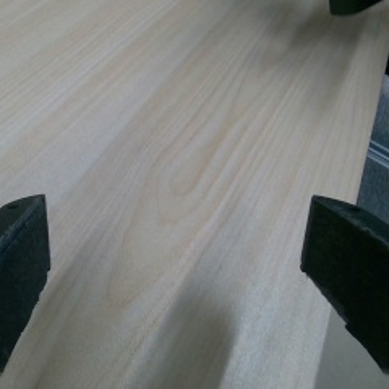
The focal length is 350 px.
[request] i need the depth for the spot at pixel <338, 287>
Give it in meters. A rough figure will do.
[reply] 0.09 m
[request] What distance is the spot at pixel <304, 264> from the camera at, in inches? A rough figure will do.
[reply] 4 in
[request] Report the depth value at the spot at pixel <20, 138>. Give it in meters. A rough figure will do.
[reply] 0.13 m
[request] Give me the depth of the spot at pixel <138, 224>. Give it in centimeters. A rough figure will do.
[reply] 13 cm
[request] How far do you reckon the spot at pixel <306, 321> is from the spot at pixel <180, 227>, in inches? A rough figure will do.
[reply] 2 in
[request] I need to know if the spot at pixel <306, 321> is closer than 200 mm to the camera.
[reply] yes
